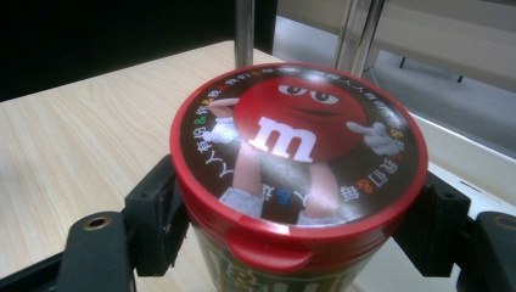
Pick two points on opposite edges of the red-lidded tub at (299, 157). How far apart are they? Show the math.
Actual span: about 5.7 cm
Opposite edges: (178, 177), (424, 177)
Apparent span = 424 - 178 = 246 px
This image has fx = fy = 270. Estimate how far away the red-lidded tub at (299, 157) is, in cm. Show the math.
Distance from the camera = focal length * actual span / apparent span = 270 * 5.7 / 246 = 6.3 cm
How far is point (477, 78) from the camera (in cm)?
147.5
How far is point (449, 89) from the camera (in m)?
2.03
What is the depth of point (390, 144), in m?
0.07
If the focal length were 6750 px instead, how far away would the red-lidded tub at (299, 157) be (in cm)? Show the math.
Distance from the camera = focal length * actual span / apparent span = 6750 * 5.7 / 246 = 156.4 cm
